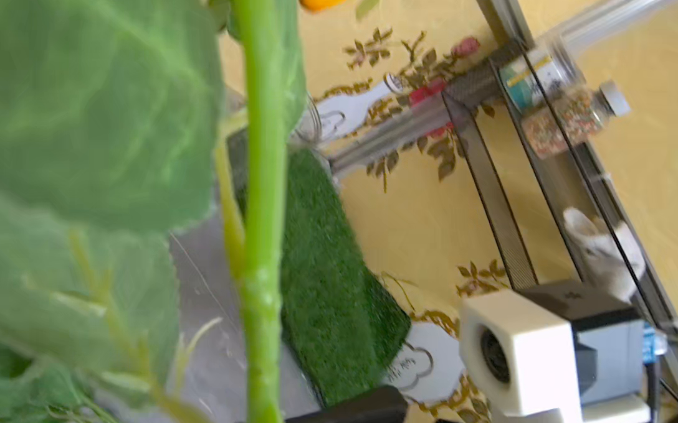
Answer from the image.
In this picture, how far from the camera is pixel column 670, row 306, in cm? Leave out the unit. 63.1
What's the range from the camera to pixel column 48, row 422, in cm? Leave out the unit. 28.5
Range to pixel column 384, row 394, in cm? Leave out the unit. 21.4
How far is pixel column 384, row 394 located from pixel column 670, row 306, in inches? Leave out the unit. 22.4
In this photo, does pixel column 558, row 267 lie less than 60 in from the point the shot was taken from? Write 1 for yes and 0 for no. 1
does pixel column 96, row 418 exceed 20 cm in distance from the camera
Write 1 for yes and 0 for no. 1
